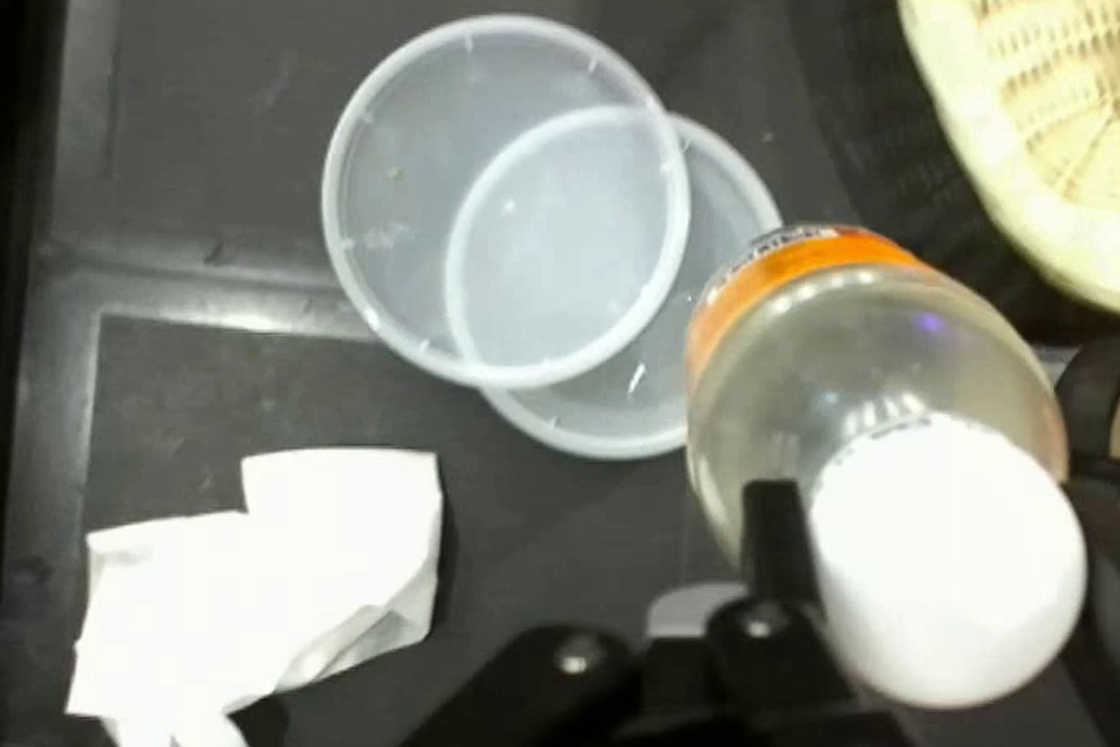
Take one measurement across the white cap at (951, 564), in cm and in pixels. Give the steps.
Actual size ≈ 3.6 cm
Endpoints: (929, 421), (974, 703)
Apparent size = sqrt((974 - 929)^2 + (703 - 421)^2) = 286 px
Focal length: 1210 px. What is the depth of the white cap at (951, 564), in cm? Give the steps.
Distance = focal length * actual size / apparent size = 1210 * 3.6 / 286 = 15.2 cm
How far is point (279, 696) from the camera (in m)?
0.42
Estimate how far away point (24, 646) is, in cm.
41.7
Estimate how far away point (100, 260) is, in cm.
41.1
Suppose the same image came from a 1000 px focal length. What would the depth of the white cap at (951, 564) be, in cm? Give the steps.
Distance = focal length * actual size / apparent size = 1000 * 3.6 / 286 = 12.6 cm
